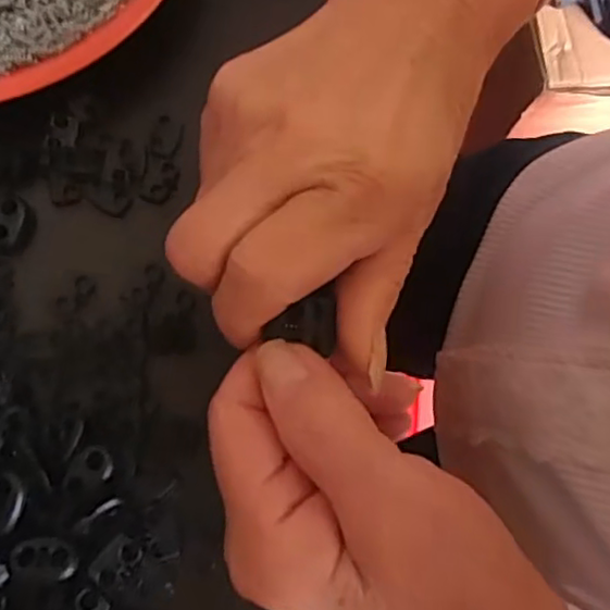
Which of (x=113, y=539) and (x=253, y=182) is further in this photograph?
(x=113, y=539)

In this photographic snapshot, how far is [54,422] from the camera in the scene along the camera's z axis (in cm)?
24.9

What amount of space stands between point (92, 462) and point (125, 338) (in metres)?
0.044

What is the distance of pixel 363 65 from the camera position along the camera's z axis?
205mm

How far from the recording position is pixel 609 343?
31.8 centimetres

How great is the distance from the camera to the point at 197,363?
270 millimetres

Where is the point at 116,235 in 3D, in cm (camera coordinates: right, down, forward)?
(-7.4, -2.9, 27.3)

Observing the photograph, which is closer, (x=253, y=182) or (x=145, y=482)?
(x=253, y=182)

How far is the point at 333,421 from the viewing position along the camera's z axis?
187 mm

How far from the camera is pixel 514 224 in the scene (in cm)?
41.6

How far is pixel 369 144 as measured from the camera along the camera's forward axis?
7.29 inches

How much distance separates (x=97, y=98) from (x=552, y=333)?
0.780ft

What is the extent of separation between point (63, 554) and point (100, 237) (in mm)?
111

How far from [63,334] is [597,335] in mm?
231

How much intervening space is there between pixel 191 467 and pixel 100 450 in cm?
3.3

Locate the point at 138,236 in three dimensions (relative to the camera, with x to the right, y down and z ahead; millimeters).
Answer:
(-66, -28, 274)

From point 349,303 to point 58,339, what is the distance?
0.115 m

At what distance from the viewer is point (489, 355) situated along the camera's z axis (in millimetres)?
377

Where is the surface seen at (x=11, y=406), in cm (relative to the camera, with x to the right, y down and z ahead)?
(-10.2, 3.3, 25.1)

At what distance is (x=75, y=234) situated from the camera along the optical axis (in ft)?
0.891
